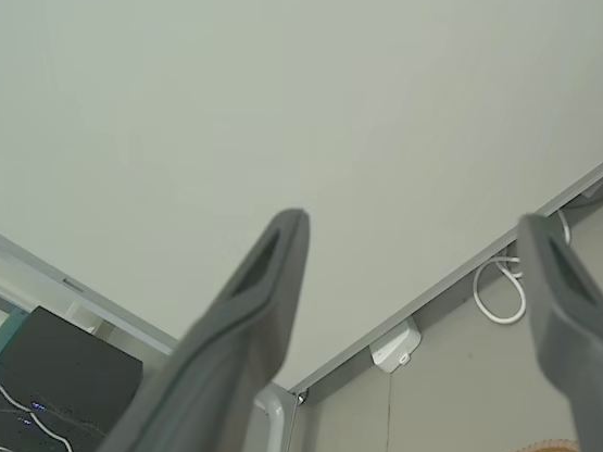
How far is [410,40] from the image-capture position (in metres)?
0.617

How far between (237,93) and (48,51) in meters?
0.225

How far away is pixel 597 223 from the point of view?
72.2 cm

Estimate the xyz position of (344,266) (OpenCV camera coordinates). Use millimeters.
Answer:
(68, 64, 838)

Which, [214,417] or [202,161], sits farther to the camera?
[202,161]

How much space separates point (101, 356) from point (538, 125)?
2006 millimetres

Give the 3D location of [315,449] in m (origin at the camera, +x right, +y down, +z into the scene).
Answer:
(0.027, 0.402, 0.985)

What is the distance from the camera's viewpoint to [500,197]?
0.726 metres

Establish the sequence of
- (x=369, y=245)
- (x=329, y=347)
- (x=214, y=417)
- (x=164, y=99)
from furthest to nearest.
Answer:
(x=329, y=347) → (x=369, y=245) → (x=164, y=99) → (x=214, y=417)

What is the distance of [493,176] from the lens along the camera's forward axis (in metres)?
0.708

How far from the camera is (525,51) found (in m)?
0.602

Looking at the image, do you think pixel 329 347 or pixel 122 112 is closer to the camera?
pixel 122 112

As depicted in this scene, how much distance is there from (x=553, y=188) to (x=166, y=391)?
73.7 cm

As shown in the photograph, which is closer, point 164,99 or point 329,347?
point 164,99

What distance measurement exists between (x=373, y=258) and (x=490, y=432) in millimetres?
301

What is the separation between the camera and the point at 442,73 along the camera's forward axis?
63.3 cm

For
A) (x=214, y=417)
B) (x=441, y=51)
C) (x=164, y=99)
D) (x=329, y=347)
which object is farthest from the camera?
(x=329, y=347)

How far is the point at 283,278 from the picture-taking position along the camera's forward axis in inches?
3.62

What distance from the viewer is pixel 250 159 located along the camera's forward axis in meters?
0.745

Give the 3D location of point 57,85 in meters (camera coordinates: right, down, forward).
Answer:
(-0.298, -0.176, 0.722)

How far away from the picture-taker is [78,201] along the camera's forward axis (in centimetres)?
82.5

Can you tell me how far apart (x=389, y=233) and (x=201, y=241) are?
0.280m

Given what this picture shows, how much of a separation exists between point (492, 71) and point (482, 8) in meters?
0.079
